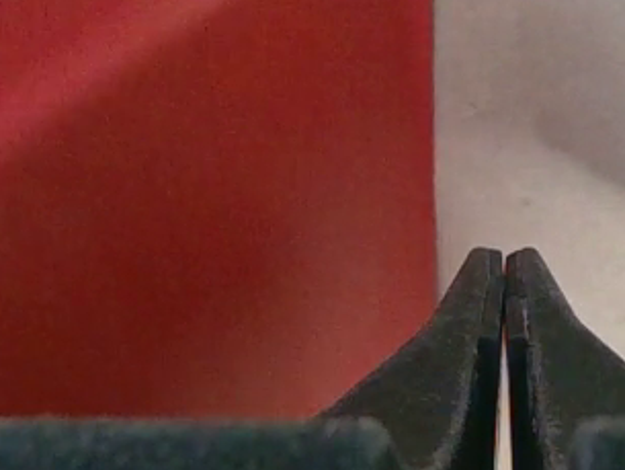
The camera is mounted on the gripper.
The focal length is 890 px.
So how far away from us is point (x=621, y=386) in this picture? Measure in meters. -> 0.083 m
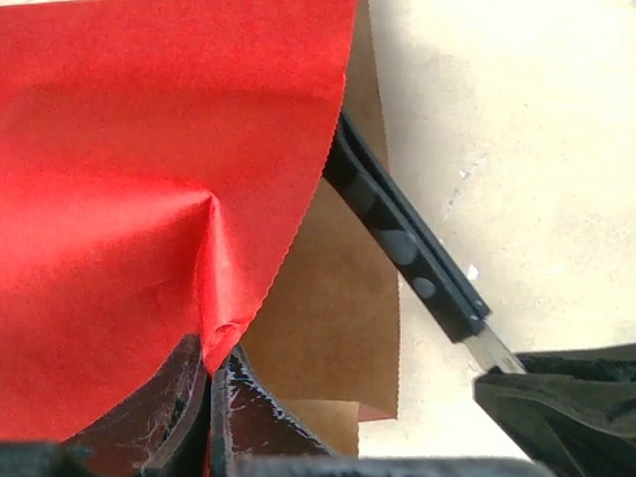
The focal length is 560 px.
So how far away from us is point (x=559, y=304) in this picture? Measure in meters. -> 0.279 m
